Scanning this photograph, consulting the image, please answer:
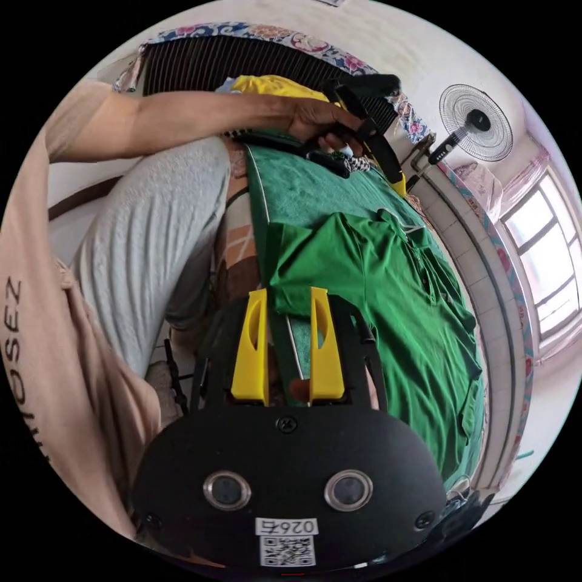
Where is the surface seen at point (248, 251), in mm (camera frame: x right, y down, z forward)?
(-81, -77, 296)

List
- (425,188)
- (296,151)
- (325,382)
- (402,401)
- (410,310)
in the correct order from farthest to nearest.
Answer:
1. (425,188)
2. (296,151)
3. (410,310)
4. (402,401)
5. (325,382)

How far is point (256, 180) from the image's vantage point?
0.344 m

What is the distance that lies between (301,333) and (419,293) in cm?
38.0

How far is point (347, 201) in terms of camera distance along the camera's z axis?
1.548ft

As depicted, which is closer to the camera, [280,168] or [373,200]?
[280,168]

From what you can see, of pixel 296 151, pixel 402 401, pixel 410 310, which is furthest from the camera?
pixel 296 151

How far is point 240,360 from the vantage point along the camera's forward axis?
2.80 inches

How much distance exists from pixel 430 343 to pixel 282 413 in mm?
480

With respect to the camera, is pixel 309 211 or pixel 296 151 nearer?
pixel 309 211

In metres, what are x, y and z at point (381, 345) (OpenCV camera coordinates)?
(0.163, 0.094, 0.282)

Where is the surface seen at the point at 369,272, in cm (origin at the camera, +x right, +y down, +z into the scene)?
(16.0, -4.5, 33.5)

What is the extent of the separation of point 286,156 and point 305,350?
0.599m

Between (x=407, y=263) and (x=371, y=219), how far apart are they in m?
0.179

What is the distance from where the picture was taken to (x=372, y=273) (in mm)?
338

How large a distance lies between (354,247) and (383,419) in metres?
0.348

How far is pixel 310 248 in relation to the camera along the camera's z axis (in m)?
0.301

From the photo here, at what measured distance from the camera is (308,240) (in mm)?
309

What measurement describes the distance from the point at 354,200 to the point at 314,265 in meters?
0.366

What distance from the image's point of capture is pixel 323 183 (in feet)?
1.533

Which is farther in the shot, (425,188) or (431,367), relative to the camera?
(425,188)

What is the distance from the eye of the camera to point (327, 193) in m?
0.444

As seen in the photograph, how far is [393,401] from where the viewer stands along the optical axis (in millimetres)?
250
